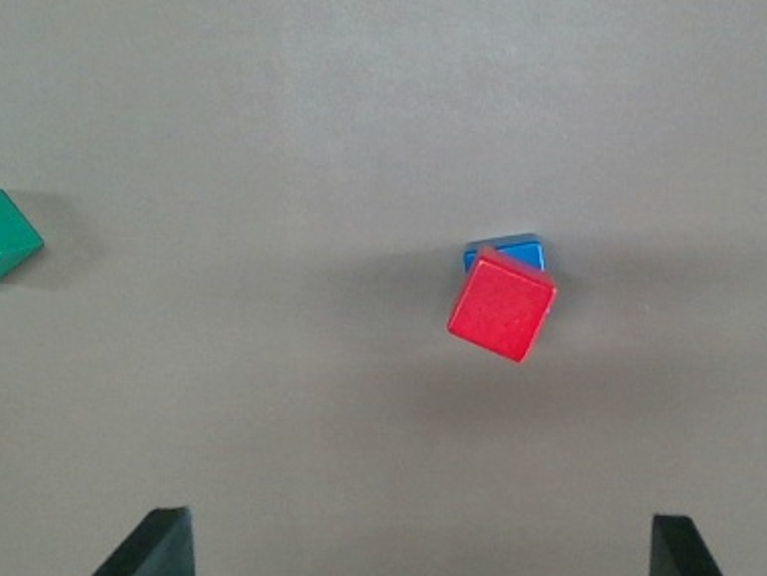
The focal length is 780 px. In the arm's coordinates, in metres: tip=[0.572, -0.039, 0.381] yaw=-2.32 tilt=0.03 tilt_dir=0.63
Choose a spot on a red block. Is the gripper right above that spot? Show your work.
Red block: pixel (504, 303)
Going straight down, the gripper lands at: (469, 296)
Error right in the picture ≈ 0.020 m
Error up in the picture ≈ -0.004 m
Picture right, in the arm's axes = (cos(yaw), sin(yaw)) = (cos(-2.32), sin(-2.32)) = (-0.681, -0.732)
Picture up, in the arm's axes = (-sin(yaw), cos(yaw)) = (0.732, -0.681)
Move = error right × picture right + error up × picture up = 0.020 × (-0.681, -0.732) + (-0.004) × (0.732, -0.681) = (-0.017, -0.012) m
Target = tip + move = (0.572, -0.039) + (-0.017, -0.012) = (0.555, -0.051) m
Length of the move = √((-0.017)² + (-0.012)²) = 0.021 m
Lined up (within 0.02 m)? 0.021 ≥ 0.02, so no
